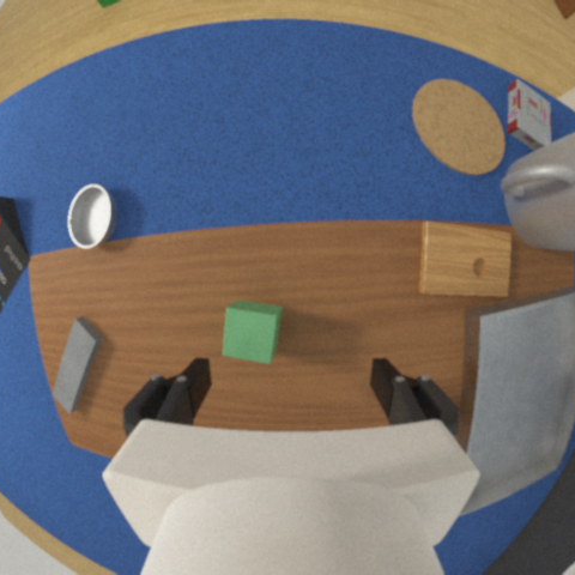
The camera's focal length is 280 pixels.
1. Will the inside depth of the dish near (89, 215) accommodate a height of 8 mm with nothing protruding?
Yes.
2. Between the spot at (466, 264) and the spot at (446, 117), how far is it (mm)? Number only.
129
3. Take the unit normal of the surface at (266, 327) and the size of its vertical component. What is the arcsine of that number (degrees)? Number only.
90
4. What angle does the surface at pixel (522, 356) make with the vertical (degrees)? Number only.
90
